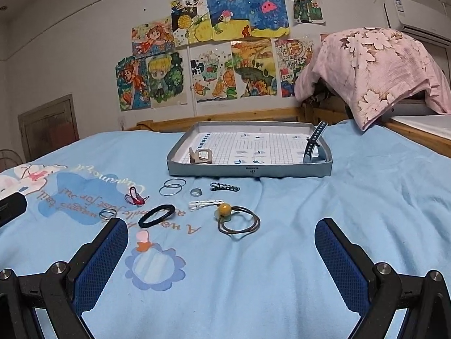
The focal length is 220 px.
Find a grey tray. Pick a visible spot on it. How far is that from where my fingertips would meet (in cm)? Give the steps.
Where the fingertips would meet: pixel (221, 219), depth: about 12.9 cm
Grey tray: pixel (248, 170), depth: about 43.2 cm
Forward = object depth - fingertip depth = 43.2 - 12.9 = 30.3 cm
Right of the fingertips: about 5.6 cm
Down from the fingertips: about -1.2 cm
Total distance = sqrt(forward^2 + right^2 + down^2) = sqrt(30.3^2 + 5.6^2 + (-1.2)^2) = 30.8 cm
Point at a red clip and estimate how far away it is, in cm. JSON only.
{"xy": [136, 197], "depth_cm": 40.2}
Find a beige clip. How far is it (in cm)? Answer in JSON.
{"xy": [200, 157], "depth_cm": 49.5}
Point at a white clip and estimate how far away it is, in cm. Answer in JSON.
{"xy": [205, 204], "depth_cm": 35.2}
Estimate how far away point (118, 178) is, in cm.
45.0
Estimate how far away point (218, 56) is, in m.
1.298
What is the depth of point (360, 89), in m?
0.525
